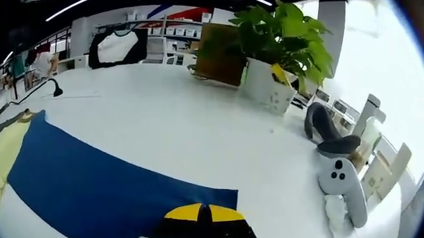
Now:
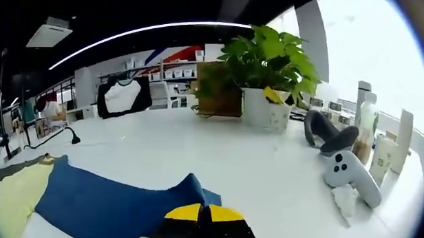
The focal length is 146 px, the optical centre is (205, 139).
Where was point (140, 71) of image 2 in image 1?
[140, 24]
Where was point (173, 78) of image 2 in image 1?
[173, 35]
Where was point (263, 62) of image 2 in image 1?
[277, 38]
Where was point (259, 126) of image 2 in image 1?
[257, 102]
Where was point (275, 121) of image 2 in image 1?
[276, 101]
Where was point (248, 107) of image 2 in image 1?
[249, 79]
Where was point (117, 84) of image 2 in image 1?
[113, 34]
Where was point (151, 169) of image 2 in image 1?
[133, 133]
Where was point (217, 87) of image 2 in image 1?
[220, 50]
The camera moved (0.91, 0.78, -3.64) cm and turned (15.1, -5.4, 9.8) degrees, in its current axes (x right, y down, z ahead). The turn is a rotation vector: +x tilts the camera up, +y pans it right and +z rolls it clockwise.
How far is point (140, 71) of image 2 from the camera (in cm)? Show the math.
In image 1: (140, 24)
Lens distortion: too large to triangulate
Depth by eye ≈ 452.4 cm
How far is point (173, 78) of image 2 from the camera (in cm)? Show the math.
In image 1: (173, 35)
Lens distortion: too large to triangulate
Depth by eye ≈ 450.3 cm
